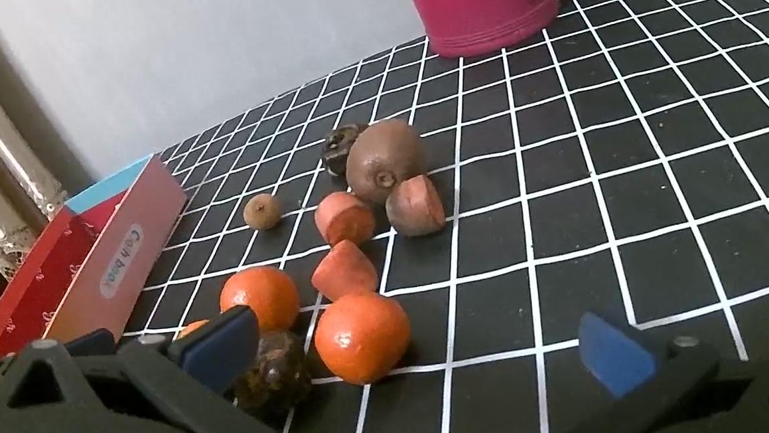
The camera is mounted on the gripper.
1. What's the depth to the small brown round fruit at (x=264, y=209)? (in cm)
33.2 cm
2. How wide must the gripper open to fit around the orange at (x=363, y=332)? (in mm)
38 mm
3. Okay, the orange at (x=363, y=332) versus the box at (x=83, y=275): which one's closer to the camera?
The orange
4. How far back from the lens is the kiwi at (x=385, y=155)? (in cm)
27.5 cm
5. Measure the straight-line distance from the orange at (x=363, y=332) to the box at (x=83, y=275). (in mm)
250 mm
